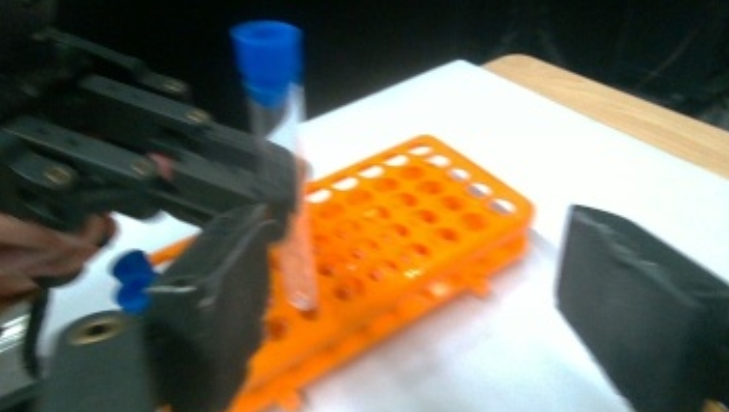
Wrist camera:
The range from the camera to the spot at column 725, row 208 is 326 millimeters.
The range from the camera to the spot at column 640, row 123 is 449 millimeters.
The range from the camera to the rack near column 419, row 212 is 300 millimeters.
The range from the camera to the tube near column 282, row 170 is 141 millimeters.
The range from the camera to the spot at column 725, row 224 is 315 millimeters.
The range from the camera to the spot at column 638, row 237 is 84 millimeters.
